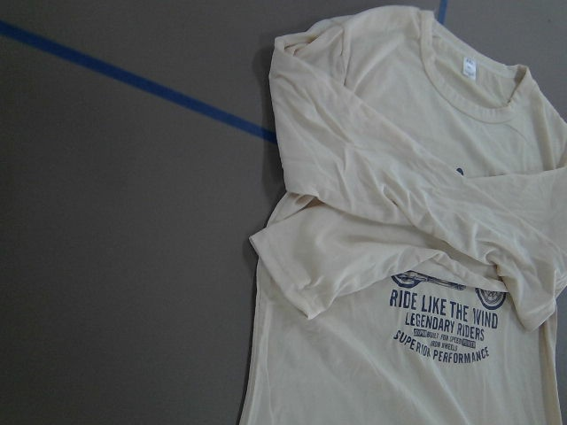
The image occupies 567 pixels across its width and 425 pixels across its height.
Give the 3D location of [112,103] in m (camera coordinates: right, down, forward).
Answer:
(-0.130, -0.085, 0.313)

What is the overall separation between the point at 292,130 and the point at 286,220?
0.271 ft

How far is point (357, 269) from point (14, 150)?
0.293 metres

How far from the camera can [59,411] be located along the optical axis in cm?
28.1

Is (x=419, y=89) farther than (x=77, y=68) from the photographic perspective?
Yes

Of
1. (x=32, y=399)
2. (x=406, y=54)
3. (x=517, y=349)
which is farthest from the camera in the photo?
(x=517, y=349)

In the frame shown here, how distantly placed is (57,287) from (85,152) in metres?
0.098

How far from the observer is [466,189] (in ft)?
1.504

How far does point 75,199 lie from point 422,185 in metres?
0.324

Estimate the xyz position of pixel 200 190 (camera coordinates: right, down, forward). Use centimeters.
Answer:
(-6.8, -2.0, 33.6)

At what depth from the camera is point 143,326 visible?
0.309 meters

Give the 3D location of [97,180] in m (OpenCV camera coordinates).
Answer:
(-0.138, -0.026, 0.304)

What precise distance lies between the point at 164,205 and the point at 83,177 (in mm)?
60

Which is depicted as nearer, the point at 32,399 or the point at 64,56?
the point at 32,399

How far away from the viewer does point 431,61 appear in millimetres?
458

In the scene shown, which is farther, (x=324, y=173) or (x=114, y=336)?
(x=324, y=173)

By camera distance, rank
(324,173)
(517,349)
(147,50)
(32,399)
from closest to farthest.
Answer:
(32,399) → (147,50) → (324,173) → (517,349)

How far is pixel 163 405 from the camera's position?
12.20 inches

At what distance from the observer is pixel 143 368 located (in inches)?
12.06

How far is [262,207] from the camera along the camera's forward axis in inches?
14.10

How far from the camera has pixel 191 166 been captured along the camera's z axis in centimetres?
33.5

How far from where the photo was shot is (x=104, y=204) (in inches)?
12.01

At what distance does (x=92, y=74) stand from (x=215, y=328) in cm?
21.7
